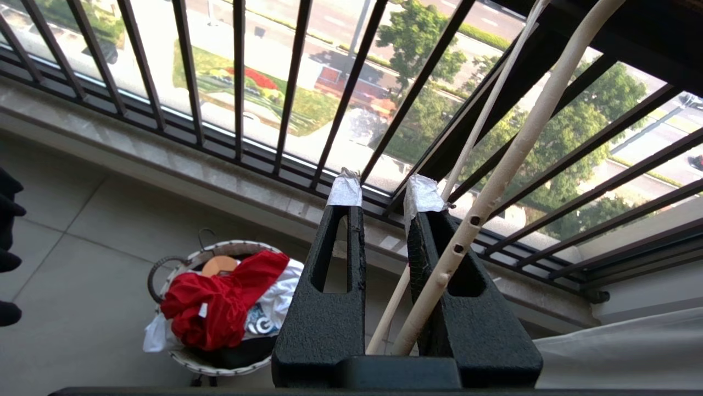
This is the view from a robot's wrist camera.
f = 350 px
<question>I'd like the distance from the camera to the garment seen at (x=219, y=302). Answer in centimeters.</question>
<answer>85.7</answer>
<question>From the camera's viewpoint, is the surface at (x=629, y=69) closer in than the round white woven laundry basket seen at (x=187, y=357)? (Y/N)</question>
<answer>Y</answer>
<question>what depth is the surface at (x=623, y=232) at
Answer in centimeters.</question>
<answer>103.3</answer>
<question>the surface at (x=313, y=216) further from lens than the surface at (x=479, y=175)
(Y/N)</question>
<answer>Y</answer>
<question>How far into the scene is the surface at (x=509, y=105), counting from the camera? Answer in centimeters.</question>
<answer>71.2</answer>
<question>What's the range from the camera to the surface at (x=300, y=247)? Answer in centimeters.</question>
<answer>138.8</answer>
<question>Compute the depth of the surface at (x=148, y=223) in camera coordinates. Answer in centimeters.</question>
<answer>128.3</answer>
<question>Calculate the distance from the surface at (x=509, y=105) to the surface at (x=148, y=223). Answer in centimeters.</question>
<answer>123.2</answer>
